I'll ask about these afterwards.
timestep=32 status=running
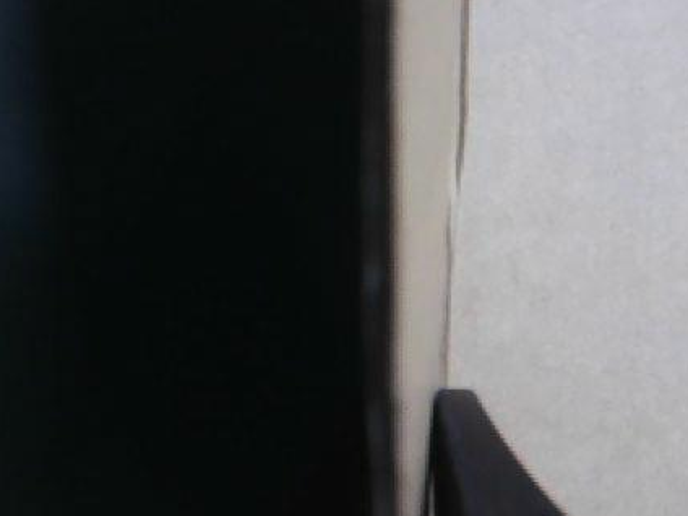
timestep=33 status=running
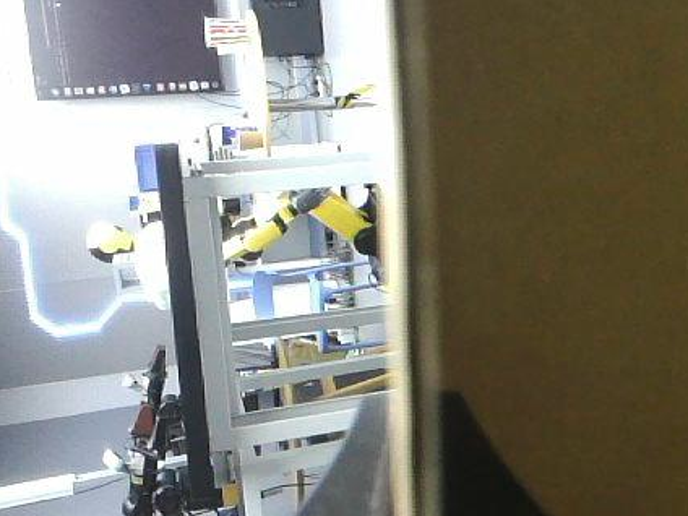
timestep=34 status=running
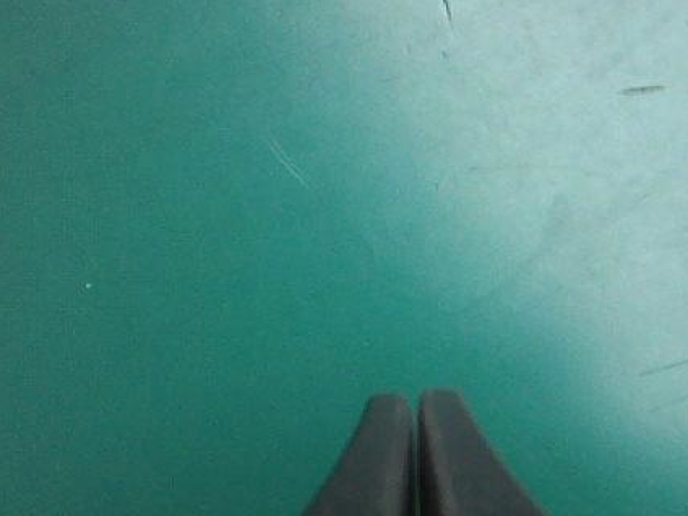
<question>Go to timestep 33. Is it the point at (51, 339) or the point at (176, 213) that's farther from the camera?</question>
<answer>the point at (51, 339)</answer>
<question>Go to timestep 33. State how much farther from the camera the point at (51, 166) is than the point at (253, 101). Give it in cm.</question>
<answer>approximately 213.3cm</answer>
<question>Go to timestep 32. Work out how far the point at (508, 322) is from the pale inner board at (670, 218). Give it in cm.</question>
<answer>approximately 4.4cm</answer>
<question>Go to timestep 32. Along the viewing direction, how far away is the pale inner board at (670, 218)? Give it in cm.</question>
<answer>approximately 16.3cm</answer>
